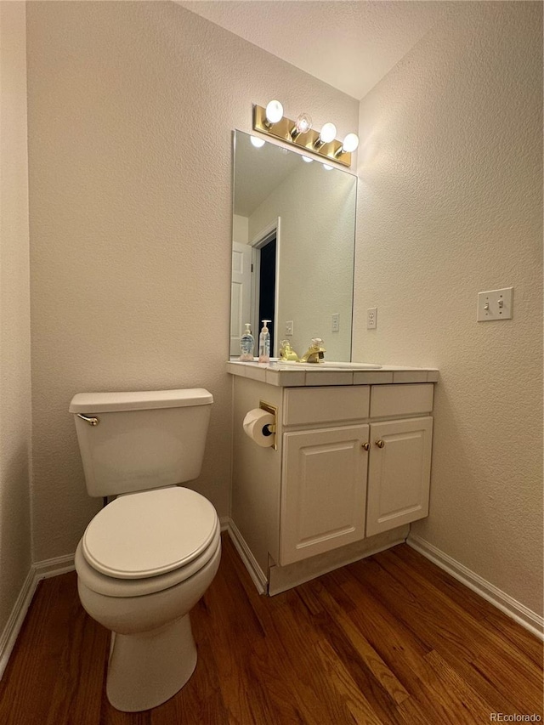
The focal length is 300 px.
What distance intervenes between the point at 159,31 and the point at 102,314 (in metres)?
1.25

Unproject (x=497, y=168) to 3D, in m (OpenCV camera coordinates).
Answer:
(0.83, -0.72, 1.11)

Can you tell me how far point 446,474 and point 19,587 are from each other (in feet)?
5.52

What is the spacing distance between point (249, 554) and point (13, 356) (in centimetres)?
117

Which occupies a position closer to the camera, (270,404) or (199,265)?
(270,404)

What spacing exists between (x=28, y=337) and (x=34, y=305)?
4.8 inches

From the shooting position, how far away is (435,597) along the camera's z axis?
1.14m

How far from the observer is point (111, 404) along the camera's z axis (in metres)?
1.05

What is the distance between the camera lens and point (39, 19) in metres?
1.12

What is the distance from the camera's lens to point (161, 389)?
4.45 ft

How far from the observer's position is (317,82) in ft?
5.35

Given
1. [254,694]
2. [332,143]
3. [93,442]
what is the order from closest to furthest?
[254,694], [93,442], [332,143]

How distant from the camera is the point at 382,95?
1.61m

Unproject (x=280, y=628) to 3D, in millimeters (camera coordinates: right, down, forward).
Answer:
(30, 890, 1003)

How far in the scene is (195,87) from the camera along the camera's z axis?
137 centimetres

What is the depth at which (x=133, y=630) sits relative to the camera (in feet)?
2.36

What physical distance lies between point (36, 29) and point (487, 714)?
2.62 m

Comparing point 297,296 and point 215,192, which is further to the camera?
point 297,296

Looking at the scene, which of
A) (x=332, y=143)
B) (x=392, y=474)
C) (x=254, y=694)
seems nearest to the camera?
(x=254, y=694)

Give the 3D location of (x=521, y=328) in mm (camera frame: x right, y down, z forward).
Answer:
(863, -118, 1037)

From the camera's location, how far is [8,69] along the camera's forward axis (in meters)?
0.96

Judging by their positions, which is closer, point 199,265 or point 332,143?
point 199,265

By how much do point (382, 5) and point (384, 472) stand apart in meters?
1.99
